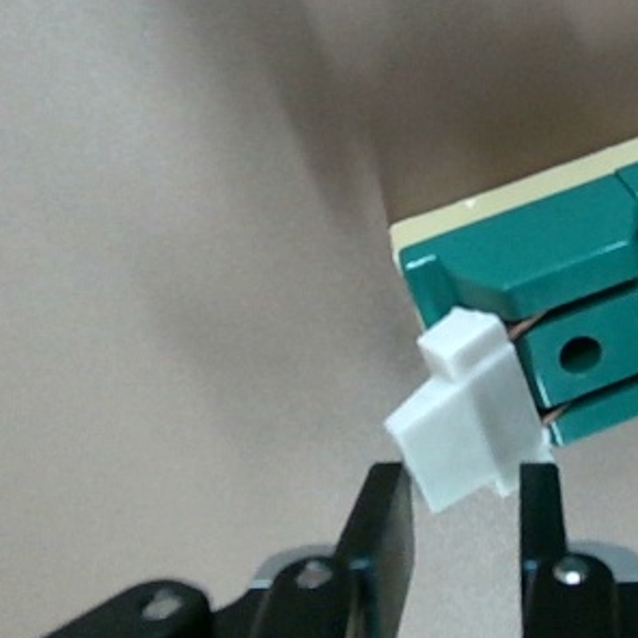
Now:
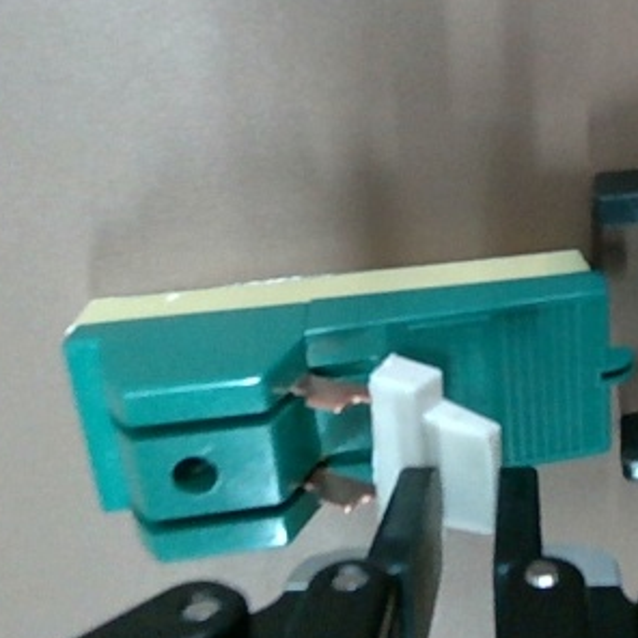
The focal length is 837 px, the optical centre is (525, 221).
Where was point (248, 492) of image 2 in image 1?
[634, 358]
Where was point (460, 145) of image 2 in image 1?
out of view
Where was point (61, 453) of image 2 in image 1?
[391, 382]
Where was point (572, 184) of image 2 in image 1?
out of view
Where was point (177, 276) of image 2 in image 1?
[468, 184]
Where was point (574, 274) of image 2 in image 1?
out of view
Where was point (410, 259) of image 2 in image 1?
out of view
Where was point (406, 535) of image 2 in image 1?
on the gripper
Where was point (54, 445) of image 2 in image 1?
[383, 375]
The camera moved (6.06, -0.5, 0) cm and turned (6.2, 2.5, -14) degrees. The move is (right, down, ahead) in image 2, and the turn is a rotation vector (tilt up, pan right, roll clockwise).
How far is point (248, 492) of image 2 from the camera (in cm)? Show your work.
Match in image 1: (634, 358)
Lens distortion: small
With the camera's turn undone = (634, 358) rotated by (-6.2, -2.5, 14) degrees = (551, 470)
Disparity in x = 551 − 248 = 303 px
Pixels from centre = 551 − 525 = 26 px
Depth = (focal length × move right − pixels from centre × move ahead) ÷ disparity = (837 × 6.06 − 26 × 0) ÷ 303 = (5072.22 − 0) ÷ 303 = 5072.22 ÷ 303 = 16.7 cm
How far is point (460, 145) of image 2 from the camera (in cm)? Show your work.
Match in image 1: out of view, so can't triangulate
Depth ≈ 20.0 cm
